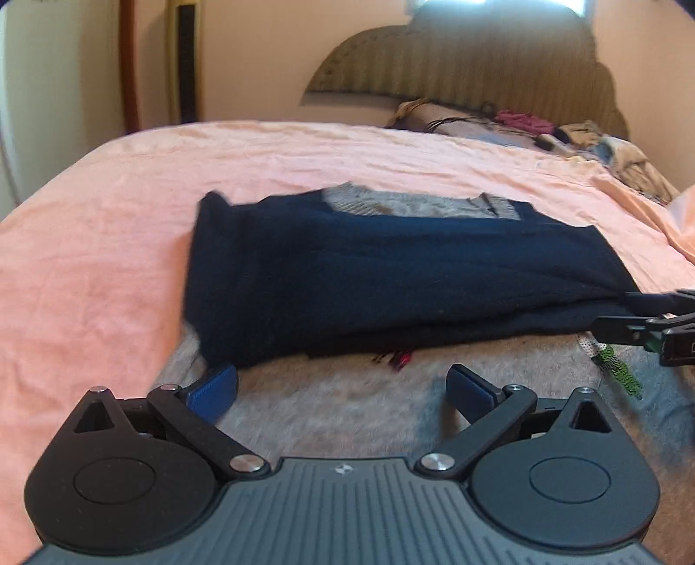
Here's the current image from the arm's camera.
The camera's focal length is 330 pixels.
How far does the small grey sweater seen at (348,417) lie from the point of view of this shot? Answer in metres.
0.134 metres
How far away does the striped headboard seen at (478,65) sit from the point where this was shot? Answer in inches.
42.4 inches
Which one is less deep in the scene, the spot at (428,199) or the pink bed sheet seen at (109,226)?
the pink bed sheet seen at (109,226)
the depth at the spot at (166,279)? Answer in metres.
0.191 metres
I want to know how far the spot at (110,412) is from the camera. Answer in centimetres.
6.9 centimetres
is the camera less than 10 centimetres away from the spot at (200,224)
no
